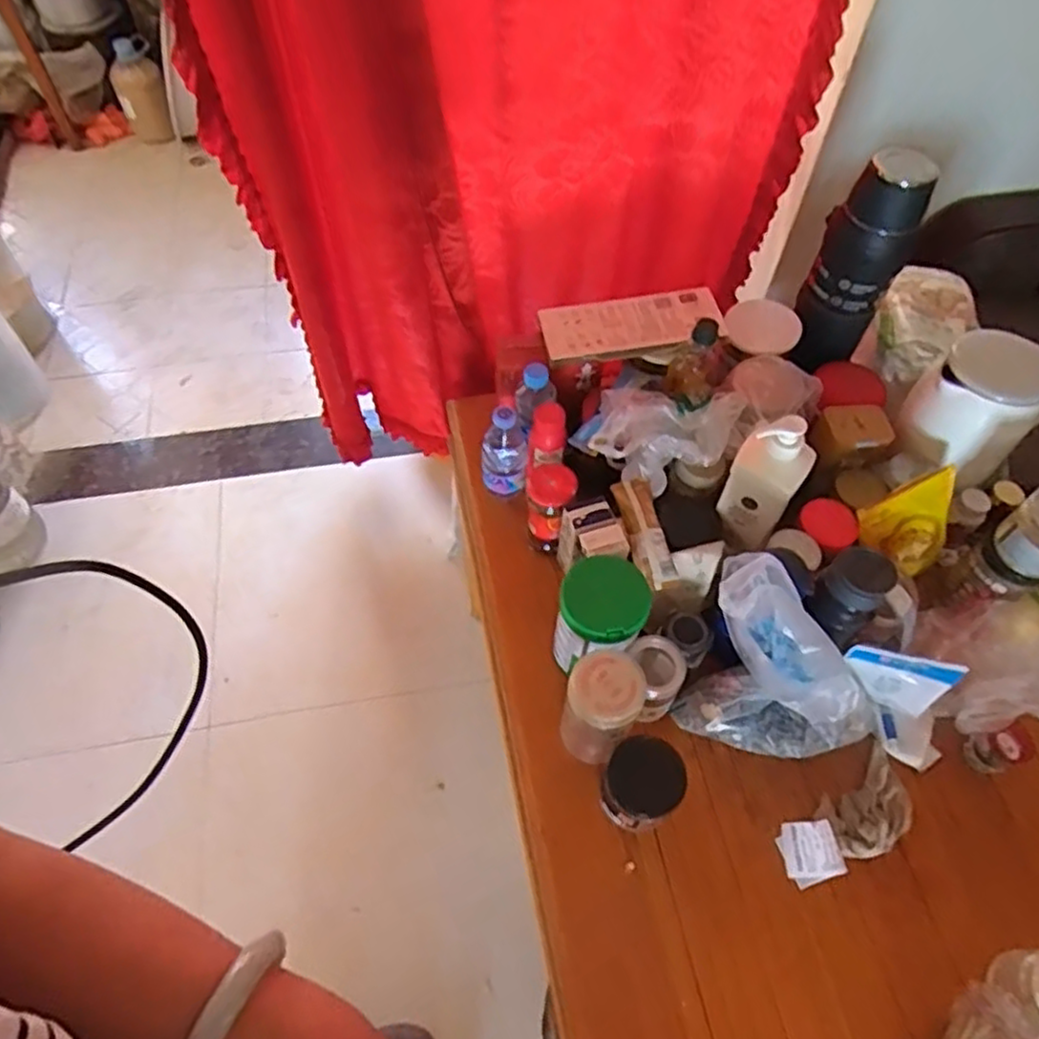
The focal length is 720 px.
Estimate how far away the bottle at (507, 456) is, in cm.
103.1
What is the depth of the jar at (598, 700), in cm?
81.5
